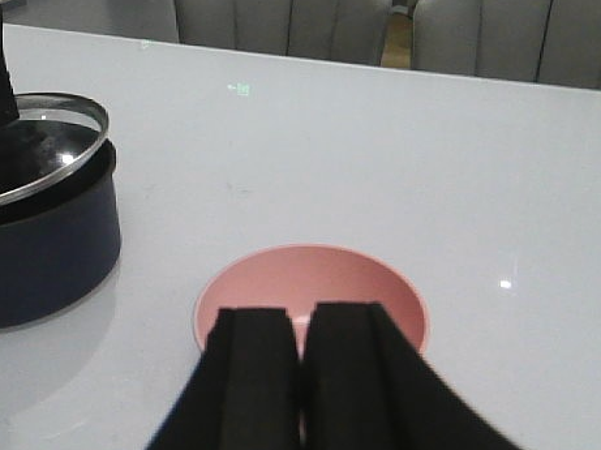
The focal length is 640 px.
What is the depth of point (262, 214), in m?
0.572
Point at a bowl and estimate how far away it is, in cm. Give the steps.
Pixel: (291, 278)
Opposite edges: (198, 298), (420, 298)
Apparent span = 420 - 198 = 222 px
Actual span ~ 13.5 cm
Depth = focal length * actual span / apparent span = 640 * 13.5 / 222 = 38.9 cm
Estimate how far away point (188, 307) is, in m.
0.462
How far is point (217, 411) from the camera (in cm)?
7.9
